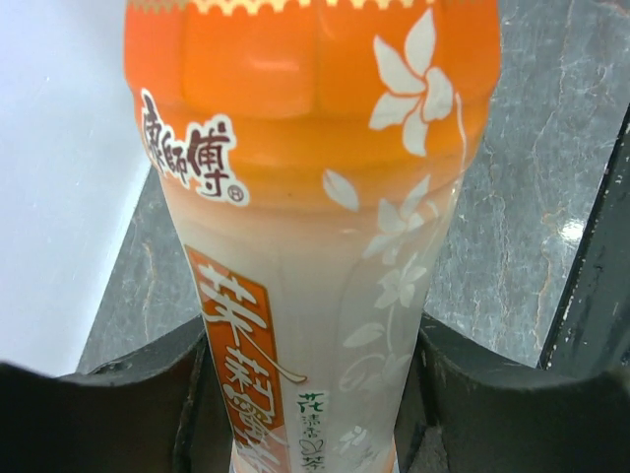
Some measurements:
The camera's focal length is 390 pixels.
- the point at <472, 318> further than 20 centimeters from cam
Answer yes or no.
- Yes
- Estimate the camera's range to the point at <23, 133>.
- Approx. 58.0 centimeters
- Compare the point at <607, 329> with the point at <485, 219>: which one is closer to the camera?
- The point at <607, 329>
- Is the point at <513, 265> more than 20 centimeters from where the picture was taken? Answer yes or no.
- Yes
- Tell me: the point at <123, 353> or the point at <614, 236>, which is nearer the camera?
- The point at <614, 236>
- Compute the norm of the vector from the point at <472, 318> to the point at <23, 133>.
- Approx. 68.9 centimeters
